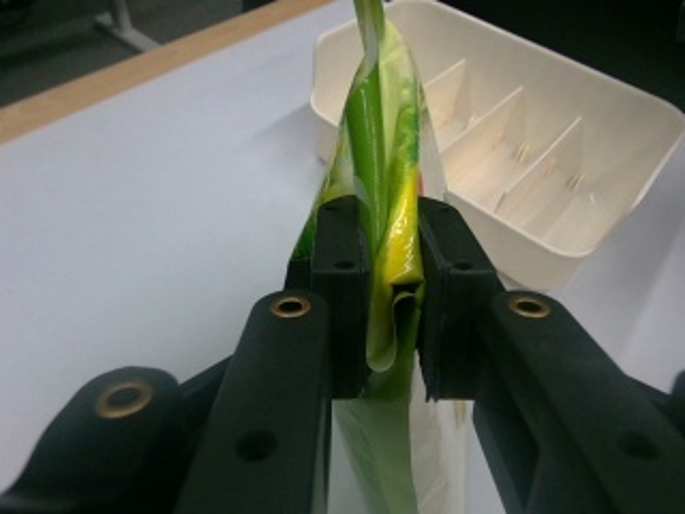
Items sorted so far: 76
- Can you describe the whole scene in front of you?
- My two black gripper fingers are pinching a crumpled, shiny green and yellow plastic packet. Behind it, a cream tray with dividers sits on a white tabletop with a wood-coloured edge. The floor beyond the table is dark.
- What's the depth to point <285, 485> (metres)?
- About 0.047 m.
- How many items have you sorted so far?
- 76 items
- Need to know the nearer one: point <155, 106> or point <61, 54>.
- Point <155, 106>.
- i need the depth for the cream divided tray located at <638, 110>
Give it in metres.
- About 0.320 m.
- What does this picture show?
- It shows a black gripper holding a glossy green and yellow packet above a white table, with an off-white compartment tray behind it.
